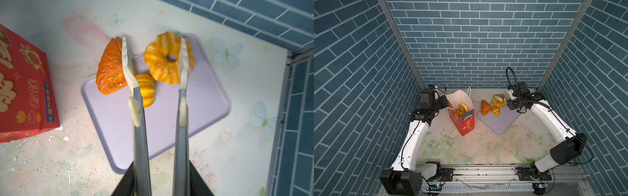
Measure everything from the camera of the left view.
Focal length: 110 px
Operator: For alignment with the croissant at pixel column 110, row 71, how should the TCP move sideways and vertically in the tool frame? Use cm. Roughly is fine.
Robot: 12 cm to the left / 3 cm up
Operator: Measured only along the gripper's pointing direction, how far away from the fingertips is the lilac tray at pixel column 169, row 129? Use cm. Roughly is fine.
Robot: ~19 cm
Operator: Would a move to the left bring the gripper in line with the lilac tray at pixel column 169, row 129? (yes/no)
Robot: no
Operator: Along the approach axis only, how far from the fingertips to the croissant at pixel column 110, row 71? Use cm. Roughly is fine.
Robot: ~22 cm
